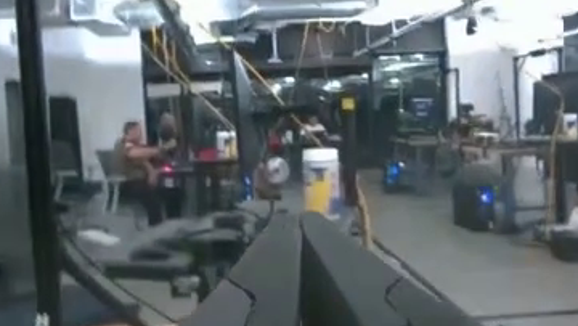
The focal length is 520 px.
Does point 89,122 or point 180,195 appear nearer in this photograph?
point 180,195

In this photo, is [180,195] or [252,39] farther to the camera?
[252,39]

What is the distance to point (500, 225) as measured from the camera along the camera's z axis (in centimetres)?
514.9

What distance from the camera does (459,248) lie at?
4.575m

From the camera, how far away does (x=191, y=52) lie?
17.088 feet

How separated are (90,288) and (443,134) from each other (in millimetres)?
5144

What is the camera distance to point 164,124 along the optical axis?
4.955 metres

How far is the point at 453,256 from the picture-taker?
432.2 cm

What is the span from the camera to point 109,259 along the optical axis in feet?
4.856

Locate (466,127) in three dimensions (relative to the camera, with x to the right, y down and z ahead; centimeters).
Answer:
(185.4, -37.6, 561.6)

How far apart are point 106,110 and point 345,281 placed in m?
5.308

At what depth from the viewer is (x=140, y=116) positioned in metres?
5.197

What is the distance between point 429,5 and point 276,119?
4.456 meters

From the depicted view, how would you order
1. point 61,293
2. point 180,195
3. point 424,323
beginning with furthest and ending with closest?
1. point 180,195
2. point 61,293
3. point 424,323

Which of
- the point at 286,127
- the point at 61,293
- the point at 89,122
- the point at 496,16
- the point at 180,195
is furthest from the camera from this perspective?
the point at 496,16

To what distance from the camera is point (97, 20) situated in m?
4.914

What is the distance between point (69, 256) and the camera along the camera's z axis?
0.979 metres

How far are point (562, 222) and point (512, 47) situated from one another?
217.2 centimetres

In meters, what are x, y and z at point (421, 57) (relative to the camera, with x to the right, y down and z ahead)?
(1.416, -1.146, 5.696)

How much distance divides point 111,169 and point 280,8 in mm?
2445

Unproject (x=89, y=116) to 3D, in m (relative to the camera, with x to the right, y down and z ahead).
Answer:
(-1.959, -0.455, 4.956)

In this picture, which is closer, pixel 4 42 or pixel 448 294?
pixel 448 294

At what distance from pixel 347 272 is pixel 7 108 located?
6.318 m
